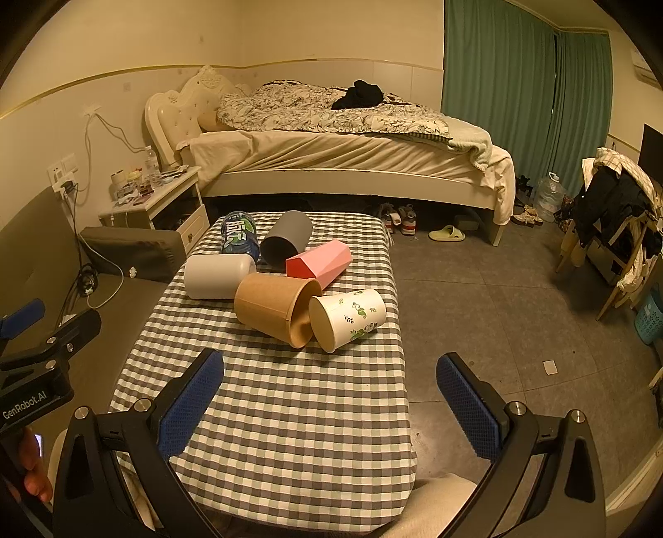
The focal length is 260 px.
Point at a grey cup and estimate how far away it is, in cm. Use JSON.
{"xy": [289, 236], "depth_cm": 40.4}
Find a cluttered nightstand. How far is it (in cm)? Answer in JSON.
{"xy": [182, 213], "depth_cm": 126.2}
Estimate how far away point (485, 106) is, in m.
1.961
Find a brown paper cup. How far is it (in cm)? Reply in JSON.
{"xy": [270, 303], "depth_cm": 28.4}
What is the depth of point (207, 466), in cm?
19.6
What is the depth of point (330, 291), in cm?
39.5
